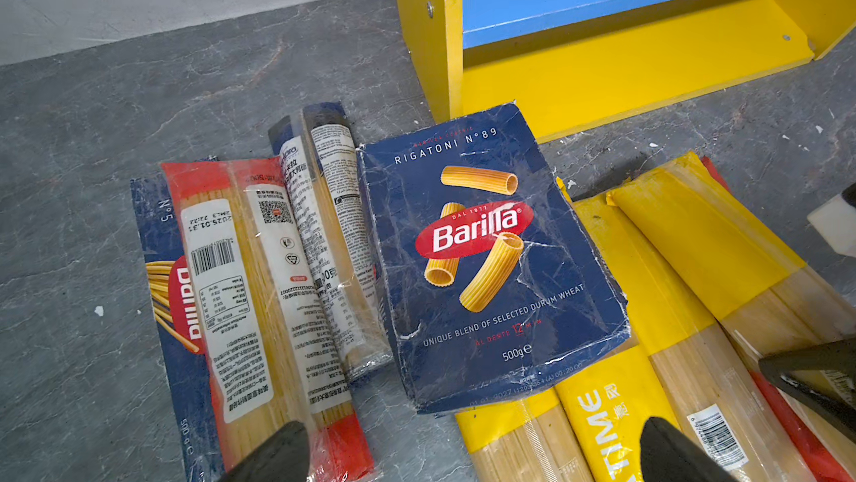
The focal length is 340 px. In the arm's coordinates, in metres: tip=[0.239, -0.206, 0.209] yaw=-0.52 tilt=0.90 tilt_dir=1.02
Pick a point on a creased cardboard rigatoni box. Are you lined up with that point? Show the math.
Creased cardboard rigatoni box: at (490, 254)
Where the gripper would land if lowered straight down: (463, 429)
Gap right in the picture ≈ 0.017 m
Gap up in the picture ≈ 0.104 m
Picture right, in the arm's axes = (cos(yaw), sin(yaw)) = (cos(-0.52), sin(-0.52)) = (0.868, -0.497)
Picture up, in the arm's axes = (-sin(yaw), cos(yaw)) = (0.497, 0.868)
Move = gap right · picture right + gap up · picture up = 0.017 · (0.868, -0.497) + 0.104 · (0.497, 0.868) = (0.066, 0.082) m
Target = tip + move = (0.239, -0.206) + (0.066, 0.082) = (0.305, -0.124) m
Length of the move = √(0.066² + 0.082²) = 0.105 m
Lined up (within 0.02 m)? 0.105 ≥ 0.02, so no
